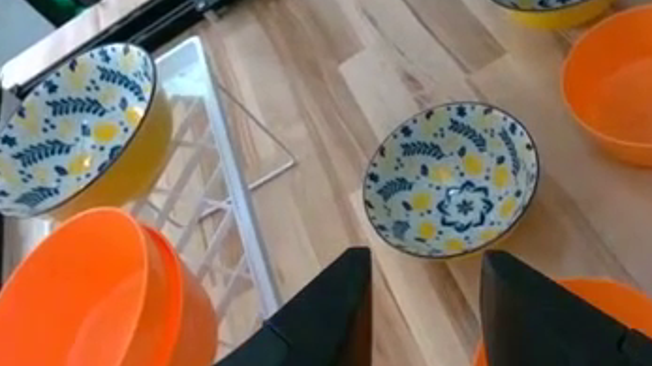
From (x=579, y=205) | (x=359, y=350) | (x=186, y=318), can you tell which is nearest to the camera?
(x=359, y=350)

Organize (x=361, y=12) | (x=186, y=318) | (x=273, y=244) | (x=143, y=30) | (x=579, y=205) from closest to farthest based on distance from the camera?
(x=186, y=318) < (x=579, y=205) < (x=273, y=244) < (x=361, y=12) < (x=143, y=30)

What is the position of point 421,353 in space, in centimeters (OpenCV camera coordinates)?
(6.6, 11.6, 41.0)

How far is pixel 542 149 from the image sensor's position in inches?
17.79

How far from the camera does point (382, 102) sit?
0.562 m

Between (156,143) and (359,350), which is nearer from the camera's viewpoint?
(359,350)

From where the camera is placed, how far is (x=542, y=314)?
0.253 ft

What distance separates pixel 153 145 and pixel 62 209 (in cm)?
5.7

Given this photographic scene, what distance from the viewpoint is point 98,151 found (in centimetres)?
41.5

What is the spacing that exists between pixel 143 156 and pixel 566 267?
0.275 meters

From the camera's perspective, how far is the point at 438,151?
0.457 m

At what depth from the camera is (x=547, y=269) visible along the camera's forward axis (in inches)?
15.76

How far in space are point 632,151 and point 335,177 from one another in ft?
0.813

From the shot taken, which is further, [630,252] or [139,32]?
[139,32]

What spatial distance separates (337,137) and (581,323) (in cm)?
49.3

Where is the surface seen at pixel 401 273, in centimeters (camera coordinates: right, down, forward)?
(5.7, 6.7, 45.3)

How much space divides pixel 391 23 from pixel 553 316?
1.875ft

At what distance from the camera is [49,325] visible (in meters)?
0.323

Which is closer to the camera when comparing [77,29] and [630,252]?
[630,252]

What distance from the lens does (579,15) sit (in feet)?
1.590

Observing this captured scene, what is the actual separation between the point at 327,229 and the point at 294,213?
0.143 ft

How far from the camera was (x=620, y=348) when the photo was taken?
0.220 feet

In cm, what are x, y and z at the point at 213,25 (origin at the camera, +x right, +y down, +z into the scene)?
(-13.8, -19.6, 76.8)
